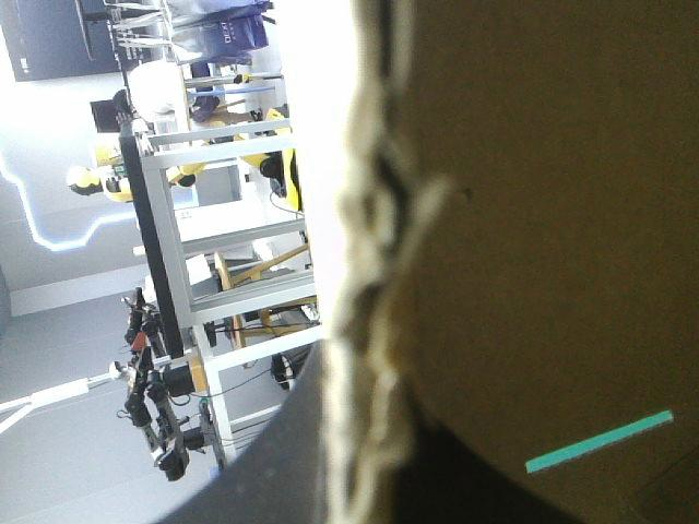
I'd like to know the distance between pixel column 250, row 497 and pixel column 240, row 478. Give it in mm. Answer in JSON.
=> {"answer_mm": 5}
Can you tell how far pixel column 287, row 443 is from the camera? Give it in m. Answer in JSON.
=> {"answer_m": 0.077}
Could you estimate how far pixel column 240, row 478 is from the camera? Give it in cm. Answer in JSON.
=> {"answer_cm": 6.8}
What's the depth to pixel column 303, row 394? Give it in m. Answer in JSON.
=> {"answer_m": 0.091}
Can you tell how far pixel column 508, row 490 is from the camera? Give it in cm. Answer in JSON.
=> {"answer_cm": 6.5}
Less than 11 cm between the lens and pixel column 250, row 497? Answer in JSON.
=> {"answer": true}
